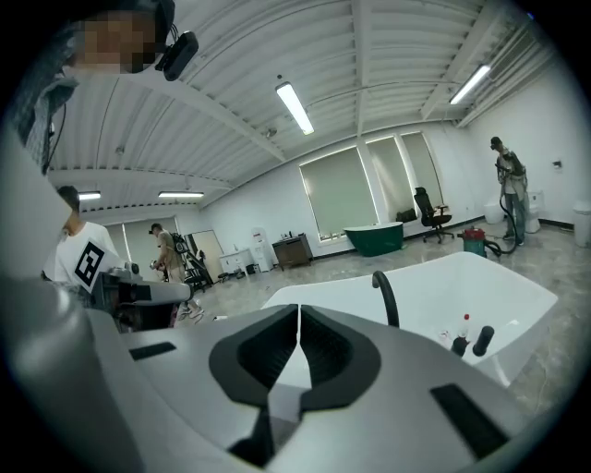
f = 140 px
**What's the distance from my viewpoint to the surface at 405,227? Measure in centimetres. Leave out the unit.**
331

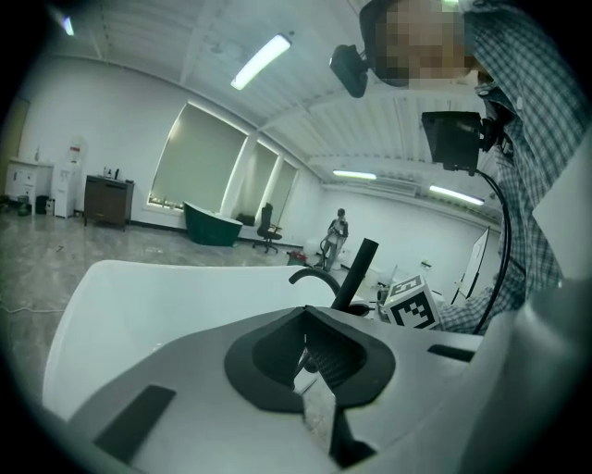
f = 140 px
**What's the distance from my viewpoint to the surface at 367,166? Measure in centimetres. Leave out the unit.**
337

